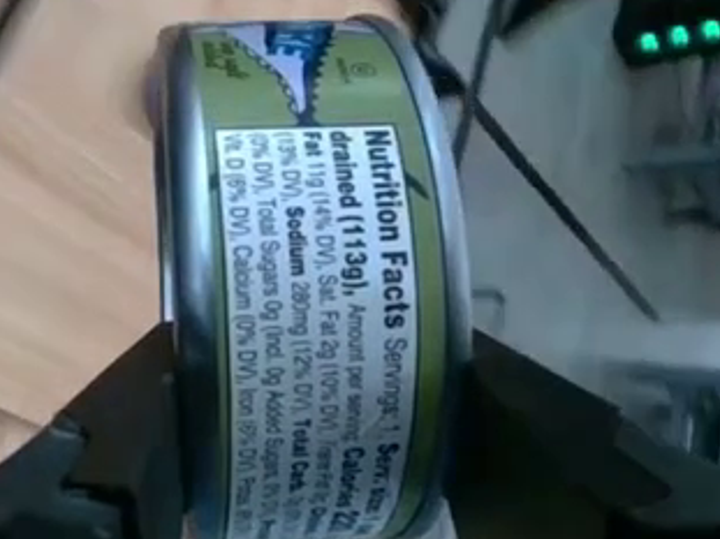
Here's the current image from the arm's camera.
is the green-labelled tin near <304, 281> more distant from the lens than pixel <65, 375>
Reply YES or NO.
NO

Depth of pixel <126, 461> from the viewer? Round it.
6 centimetres

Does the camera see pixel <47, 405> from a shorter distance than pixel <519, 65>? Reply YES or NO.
YES

